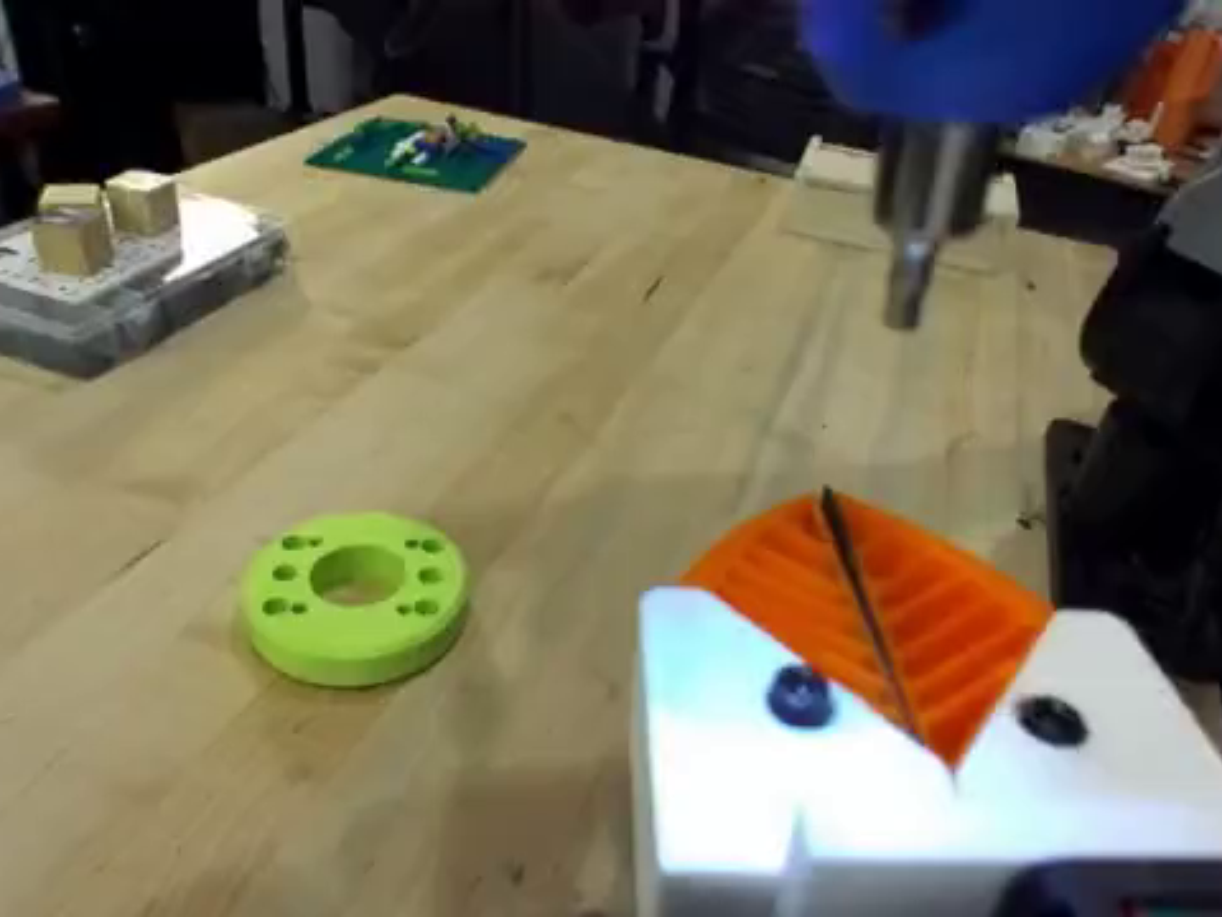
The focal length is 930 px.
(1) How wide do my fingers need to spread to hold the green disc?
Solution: Somewhere near 0.085 m.
